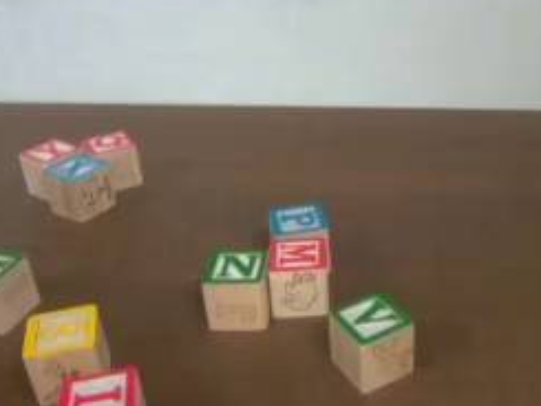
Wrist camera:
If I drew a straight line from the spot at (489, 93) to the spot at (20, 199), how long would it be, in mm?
That's roughly 371 millimeters.
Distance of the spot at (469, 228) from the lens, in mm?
That's 445 millimeters.
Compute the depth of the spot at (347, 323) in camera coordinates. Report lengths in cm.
Around 33.2 centimeters.
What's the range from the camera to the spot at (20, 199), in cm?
That's 52.7 centimeters.
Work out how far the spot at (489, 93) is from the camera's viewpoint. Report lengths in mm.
About 592 millimeters from the camera.
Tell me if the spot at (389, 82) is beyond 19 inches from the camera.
yes
